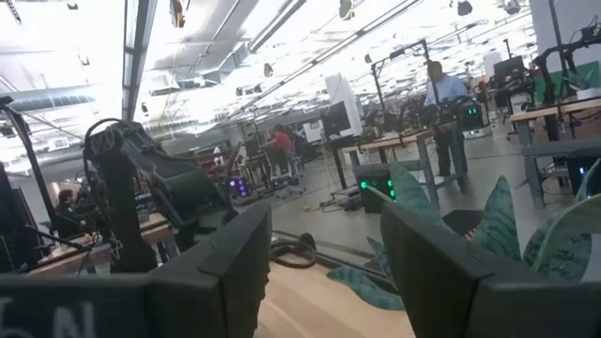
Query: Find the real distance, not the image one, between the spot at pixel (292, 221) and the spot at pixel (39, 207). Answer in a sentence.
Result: The distance from the spot at pixel (292, 221) to the spot at pixel (39, 207) is 2.89 meters.
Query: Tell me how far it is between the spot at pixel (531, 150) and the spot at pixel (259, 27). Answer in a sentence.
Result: The vector from the spot at pixel (531, 150) to the spot at pixel (259, 27) has a length of 3.88 meters.
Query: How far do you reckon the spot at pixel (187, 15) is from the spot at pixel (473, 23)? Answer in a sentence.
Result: The spot at pixel (187, 15) and the spot at pixel (473, 23) are 3.77 meters apart.
